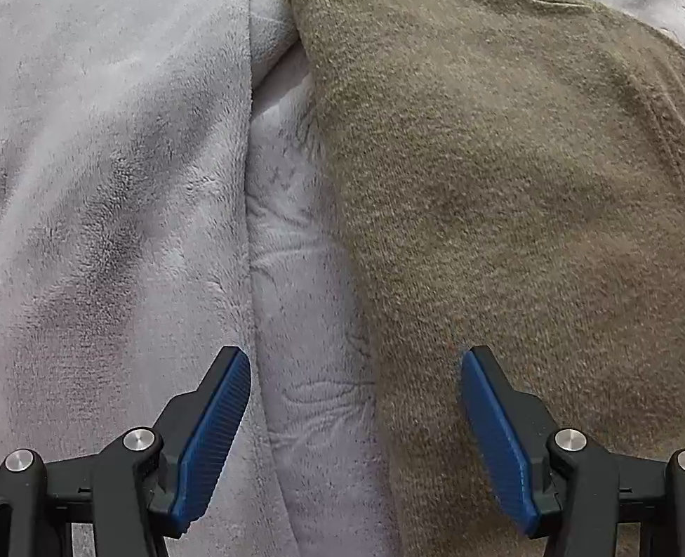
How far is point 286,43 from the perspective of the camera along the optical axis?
0.168 m

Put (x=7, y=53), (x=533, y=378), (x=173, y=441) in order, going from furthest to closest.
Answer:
1. (x=7, y=53)
2. (x=533, y=378)
3. (x=173, y=441)

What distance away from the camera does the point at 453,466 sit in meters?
0.128

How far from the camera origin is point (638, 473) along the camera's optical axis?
0.224 feet

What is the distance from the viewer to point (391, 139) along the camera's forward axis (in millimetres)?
139

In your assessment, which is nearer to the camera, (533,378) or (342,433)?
(533,378)

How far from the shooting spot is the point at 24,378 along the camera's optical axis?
0.150 metres

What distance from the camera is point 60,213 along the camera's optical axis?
6.16 inches

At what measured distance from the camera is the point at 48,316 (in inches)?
6.05

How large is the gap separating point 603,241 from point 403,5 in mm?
122

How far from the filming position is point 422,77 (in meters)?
0.142

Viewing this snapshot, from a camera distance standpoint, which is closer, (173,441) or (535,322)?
(173,441)

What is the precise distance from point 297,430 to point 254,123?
121mm

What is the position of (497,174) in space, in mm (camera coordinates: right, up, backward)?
(52, 35, -137)

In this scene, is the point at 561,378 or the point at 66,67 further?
the point at 66,67

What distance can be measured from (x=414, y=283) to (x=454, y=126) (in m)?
0.055

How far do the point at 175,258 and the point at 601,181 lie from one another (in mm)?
167

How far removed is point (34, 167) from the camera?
0.513 ft

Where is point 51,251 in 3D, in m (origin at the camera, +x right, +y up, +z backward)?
(-0.124, 0.009, -0.155)

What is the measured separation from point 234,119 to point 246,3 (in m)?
0.060

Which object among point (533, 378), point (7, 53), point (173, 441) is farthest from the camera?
point (7, 53)

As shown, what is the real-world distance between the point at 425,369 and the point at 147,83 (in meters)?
0.156

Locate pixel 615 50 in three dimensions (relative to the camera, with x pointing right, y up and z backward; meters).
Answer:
(0.129, 0.105, -0.154)
